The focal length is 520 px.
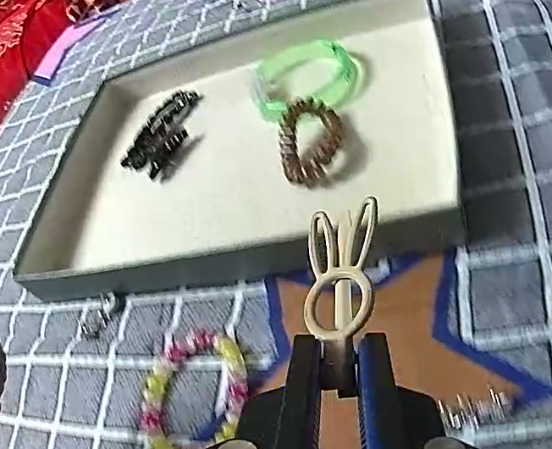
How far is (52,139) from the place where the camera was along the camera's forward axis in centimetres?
50.6

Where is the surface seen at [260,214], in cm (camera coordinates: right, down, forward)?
(-0.9, -0.6, 31.1)

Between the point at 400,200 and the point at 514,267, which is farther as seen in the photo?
the point at 400,200

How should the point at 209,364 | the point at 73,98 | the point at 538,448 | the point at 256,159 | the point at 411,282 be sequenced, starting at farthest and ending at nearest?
the point at 73,98
the point at 256,159
the point at 209,364
the point at 411,282
the point at 538,448

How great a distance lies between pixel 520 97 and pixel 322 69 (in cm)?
14.9

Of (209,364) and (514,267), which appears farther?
(209,364)

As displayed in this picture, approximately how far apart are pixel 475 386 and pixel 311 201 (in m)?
0.14

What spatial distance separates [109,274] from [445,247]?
190mm

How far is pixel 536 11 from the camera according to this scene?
1.050 ft

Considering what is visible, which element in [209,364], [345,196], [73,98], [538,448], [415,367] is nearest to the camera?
[538,448]

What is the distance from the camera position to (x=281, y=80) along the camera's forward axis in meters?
0.38

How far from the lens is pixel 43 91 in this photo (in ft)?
1.99

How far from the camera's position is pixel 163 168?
14.89 inches

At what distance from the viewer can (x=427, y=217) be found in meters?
0.23

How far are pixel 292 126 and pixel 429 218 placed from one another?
12.3 centimetres

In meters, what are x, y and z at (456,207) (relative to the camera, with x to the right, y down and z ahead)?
(0.078, -0.007, 0.217)

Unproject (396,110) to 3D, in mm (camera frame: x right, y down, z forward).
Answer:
(75, -72, 316)

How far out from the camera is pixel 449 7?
362 millimetres

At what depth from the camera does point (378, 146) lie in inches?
12.00

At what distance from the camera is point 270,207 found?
0.31 metres

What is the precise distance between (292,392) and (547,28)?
0.33 m

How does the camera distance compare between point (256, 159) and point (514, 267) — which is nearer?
point (514, 267)

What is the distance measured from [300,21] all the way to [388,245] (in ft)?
0.72
